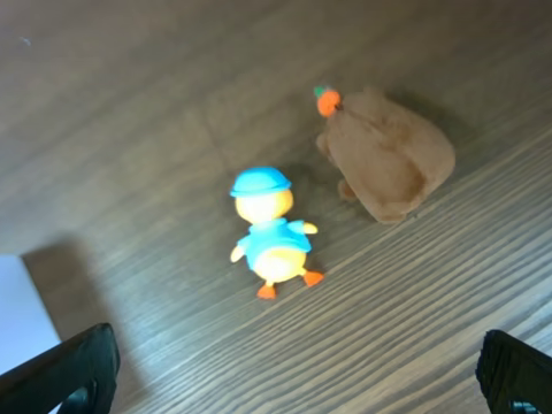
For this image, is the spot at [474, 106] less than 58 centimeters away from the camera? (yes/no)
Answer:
Yes
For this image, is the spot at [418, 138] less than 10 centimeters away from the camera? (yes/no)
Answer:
No
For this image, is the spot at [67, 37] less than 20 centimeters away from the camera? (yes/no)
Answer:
No
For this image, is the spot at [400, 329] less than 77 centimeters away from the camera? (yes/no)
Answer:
Yes
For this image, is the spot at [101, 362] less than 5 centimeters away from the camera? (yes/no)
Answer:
No
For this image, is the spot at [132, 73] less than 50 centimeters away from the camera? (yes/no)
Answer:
Yes
